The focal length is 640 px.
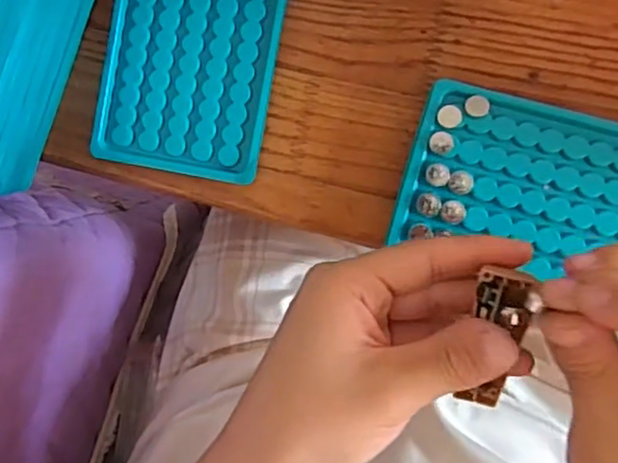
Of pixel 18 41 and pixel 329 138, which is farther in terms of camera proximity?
pixel 329 138

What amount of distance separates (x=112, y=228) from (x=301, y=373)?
23.6 centimetres

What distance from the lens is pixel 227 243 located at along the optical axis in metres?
0.418

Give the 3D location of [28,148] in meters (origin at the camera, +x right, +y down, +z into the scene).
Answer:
(-0.156, -0.046, 0.337)

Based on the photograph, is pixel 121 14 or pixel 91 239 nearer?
pixel 121 14

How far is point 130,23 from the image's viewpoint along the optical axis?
1.114ft

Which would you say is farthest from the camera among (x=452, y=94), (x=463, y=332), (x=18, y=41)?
(x=452, y=94)

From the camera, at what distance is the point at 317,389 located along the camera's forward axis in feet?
0.744

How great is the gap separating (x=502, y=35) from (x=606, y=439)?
0.200 metres

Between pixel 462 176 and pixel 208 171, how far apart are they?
0.133m

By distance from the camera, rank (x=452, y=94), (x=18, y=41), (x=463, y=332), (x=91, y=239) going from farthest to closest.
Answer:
(x=91, y=239), (x=452, y=94), (x=18, y=41), (x=463, y=332)

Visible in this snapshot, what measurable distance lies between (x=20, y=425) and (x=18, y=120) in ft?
0.546

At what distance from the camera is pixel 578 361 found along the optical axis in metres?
0.220

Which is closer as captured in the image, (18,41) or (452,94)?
(18,41)

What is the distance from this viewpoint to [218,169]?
1.142ft

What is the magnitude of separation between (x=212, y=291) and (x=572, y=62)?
0.245m

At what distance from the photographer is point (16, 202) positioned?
14.89 inches

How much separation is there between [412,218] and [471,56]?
0.297 feet

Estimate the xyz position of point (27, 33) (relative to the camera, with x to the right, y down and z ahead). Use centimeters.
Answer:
(-13.6, -9.5, 28.7)

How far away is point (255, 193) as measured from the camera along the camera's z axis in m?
0.356

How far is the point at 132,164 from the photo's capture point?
13.92 inches

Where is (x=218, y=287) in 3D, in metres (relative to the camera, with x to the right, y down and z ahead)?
(-0.059, 0.035, 0.410)

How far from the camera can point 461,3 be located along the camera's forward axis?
33.5 cm
